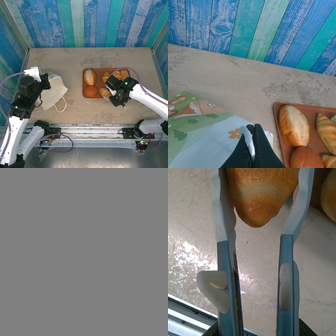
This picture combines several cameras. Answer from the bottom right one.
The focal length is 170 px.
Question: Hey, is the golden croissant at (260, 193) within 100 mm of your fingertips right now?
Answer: Yes.

